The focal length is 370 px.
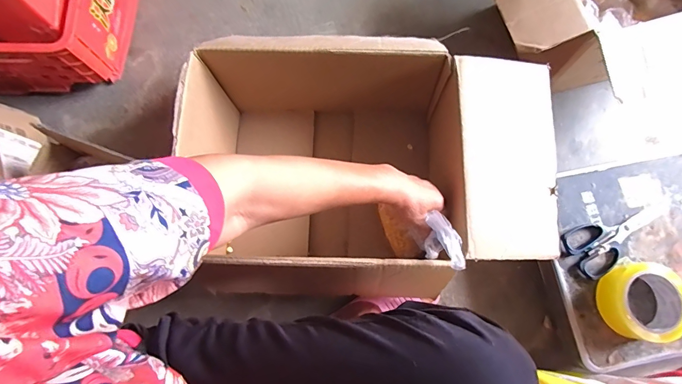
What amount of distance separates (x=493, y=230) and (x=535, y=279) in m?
0.237

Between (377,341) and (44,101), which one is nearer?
(377,341)

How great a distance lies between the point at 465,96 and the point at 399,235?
24.2 cm

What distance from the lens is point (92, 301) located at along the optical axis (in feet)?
0.668

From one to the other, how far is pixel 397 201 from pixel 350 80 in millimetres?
262

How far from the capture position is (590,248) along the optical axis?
21.68 inches

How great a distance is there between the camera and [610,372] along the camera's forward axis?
1.687ft

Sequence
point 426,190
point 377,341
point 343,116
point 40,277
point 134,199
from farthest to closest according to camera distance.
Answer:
point 343,116 > point 426,190 > point 377,341 > point 134,199 > point 40,277

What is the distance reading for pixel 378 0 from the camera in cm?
80.1

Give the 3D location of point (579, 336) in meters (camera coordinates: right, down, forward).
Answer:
(0.362, 0.218, 0.523)

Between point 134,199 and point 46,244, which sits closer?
point 46,244

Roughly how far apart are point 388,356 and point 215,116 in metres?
0.520

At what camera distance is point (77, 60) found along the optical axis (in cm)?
68.2

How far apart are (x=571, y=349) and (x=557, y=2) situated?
0.571 metres

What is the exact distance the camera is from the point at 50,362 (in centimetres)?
18.5

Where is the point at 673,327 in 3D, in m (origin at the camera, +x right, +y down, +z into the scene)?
(0.473, 0.192, 0.481)

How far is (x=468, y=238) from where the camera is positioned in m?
0.474

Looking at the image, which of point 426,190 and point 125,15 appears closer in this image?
point 426,190

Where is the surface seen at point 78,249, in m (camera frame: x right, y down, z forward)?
(-0.129, 0.029, 0.194)

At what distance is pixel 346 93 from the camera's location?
0.657 m

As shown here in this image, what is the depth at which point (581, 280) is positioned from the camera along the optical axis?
1.790 ft

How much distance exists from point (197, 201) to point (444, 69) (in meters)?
0.430

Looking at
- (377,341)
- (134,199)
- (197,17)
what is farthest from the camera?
(197,17)
